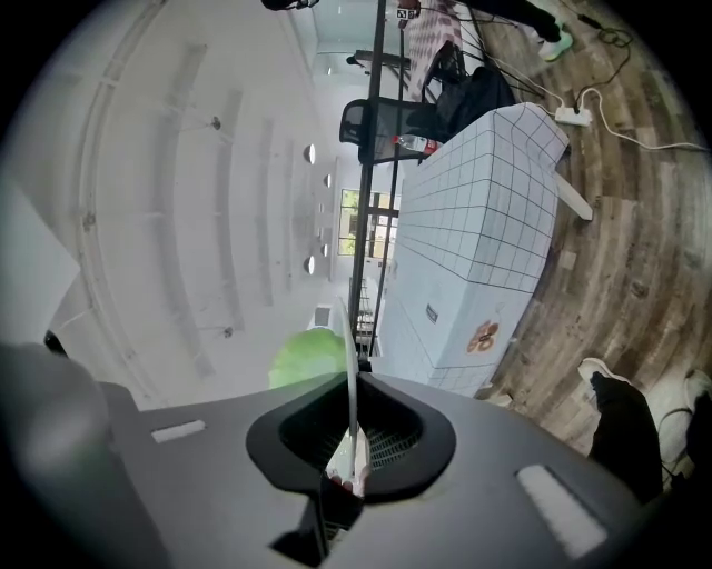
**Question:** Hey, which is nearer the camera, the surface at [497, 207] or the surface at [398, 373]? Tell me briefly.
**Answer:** The surface at [497, 207].

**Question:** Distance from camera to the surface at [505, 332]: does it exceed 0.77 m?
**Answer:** No.

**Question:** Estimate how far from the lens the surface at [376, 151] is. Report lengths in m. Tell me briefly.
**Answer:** Estimated at 0.820 m.

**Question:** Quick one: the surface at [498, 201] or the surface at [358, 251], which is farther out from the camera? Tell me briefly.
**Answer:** It's the surface at [358, 251].

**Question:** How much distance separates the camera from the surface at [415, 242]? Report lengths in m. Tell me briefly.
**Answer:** Around 0.747 m.

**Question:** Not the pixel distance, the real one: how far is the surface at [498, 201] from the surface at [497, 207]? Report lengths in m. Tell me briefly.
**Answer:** Straight line: 0.014 m.

